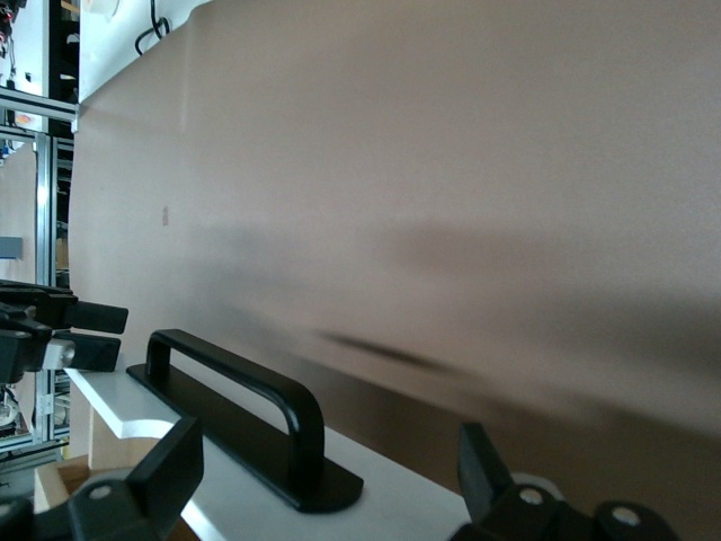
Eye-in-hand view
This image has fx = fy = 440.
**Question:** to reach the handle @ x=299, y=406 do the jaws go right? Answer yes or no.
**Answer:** No.

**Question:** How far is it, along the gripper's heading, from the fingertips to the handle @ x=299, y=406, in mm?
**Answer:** Around 15 millimeters.

